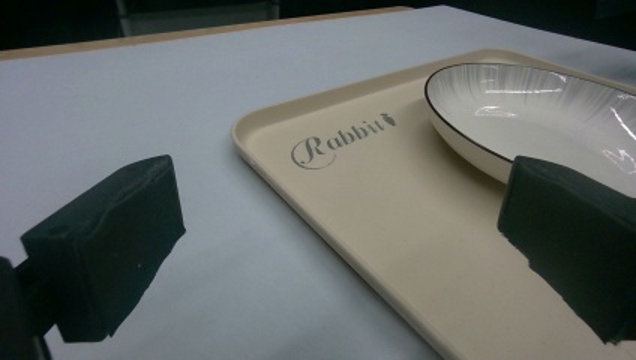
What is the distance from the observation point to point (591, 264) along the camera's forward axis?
0.06 m

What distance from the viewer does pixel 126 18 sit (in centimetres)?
138.4

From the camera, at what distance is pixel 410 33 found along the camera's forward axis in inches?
19.14

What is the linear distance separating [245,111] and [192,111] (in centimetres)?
4.0

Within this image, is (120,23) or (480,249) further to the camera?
(120,23)

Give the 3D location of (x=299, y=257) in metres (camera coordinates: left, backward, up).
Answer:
(0.009, -0.153, -0.036)

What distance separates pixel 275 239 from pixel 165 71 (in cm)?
23.6

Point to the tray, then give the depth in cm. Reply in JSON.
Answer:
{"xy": [375, 218], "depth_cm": 17.6}

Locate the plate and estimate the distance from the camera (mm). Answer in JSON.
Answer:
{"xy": [542, 122], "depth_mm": 280}

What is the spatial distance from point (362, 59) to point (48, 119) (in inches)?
11.88

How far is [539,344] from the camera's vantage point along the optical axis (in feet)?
0.42

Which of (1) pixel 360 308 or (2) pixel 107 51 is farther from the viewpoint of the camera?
(2) pixel 107 51

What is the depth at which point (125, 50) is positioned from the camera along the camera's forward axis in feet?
1.13

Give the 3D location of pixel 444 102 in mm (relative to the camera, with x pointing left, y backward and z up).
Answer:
(-102, -261, 62)

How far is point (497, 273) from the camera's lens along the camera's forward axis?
15.3 cm

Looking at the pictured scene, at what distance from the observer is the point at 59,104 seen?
245mm

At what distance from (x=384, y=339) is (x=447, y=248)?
0.06 meters

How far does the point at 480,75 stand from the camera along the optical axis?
28.3cm

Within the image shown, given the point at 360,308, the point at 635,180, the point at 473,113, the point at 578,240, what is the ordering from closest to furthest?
the point at 578,240, the point at 360,308, the point at 635,180, the point at 473,113
